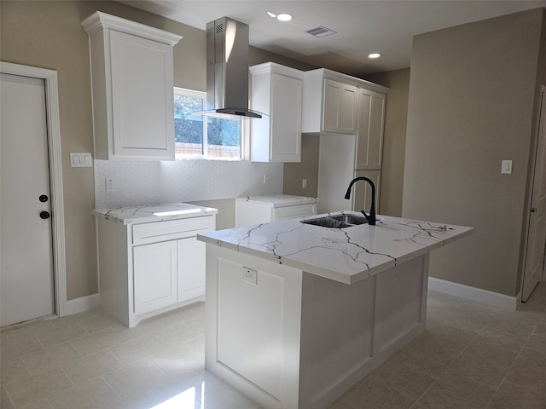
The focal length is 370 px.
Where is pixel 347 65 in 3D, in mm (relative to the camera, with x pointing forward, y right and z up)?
(5180, 1050, 1963)

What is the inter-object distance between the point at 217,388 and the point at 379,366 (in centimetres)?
105

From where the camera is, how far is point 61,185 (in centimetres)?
303

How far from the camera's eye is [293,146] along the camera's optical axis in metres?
4.50

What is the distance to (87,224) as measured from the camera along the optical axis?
322cm

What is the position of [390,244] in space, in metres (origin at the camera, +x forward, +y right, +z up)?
(2.06, 0.66, -0.23)

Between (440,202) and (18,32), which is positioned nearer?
(18,32)

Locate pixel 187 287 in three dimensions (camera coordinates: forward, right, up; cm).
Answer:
(331, -77, -75)

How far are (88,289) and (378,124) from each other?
426 centimetres

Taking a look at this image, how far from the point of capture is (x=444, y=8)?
3.23m

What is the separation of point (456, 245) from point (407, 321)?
4.74 feet

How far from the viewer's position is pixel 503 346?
275 cm

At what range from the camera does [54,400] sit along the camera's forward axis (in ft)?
6.72

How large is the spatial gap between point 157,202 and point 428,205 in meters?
2.83

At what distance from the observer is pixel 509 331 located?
3004 mm

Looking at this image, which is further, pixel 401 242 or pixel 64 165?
pixel 64 165

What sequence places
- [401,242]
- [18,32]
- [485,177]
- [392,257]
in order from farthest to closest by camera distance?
[485,177], [18,32], [401,242], [392,257]

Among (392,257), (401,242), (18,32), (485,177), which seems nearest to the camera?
(392,257)

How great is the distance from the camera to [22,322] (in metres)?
2.97

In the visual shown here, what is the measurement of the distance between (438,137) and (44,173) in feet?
12.2

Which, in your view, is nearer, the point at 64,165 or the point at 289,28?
the point at 64,165

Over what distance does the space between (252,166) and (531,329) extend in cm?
316

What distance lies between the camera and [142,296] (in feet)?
9.82
